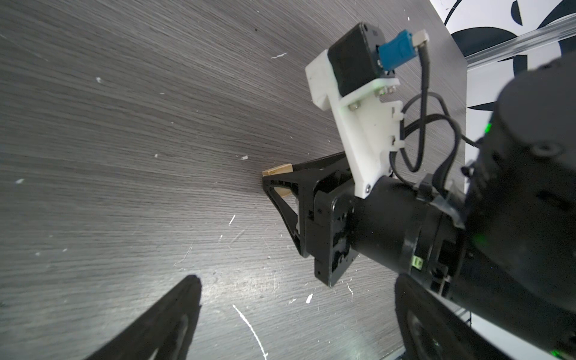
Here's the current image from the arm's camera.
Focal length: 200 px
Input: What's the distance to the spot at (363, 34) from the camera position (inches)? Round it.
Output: 4 inches
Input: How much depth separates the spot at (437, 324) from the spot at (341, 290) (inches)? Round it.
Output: 8 inches
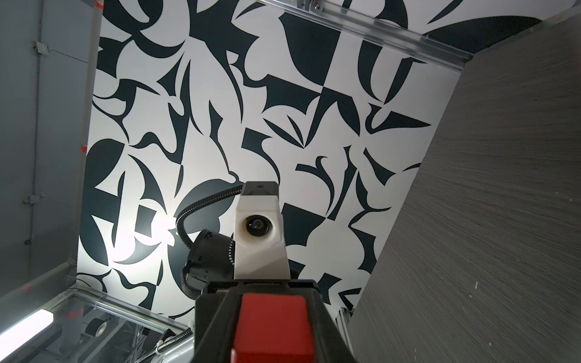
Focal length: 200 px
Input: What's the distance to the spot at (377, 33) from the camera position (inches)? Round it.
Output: 19 inches
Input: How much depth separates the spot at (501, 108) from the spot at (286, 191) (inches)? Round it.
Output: 10 inches
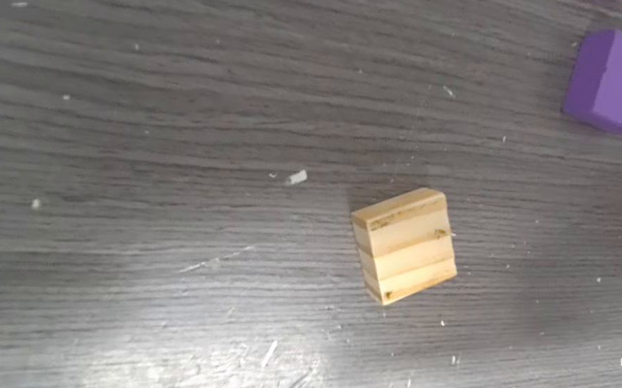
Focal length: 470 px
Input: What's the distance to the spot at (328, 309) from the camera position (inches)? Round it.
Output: 6 inches
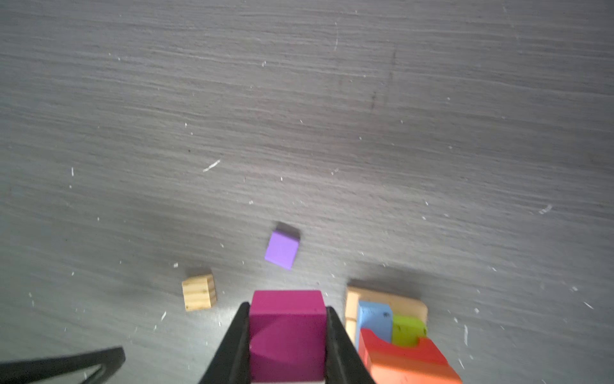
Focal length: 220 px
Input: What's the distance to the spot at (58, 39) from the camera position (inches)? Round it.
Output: 11 inches
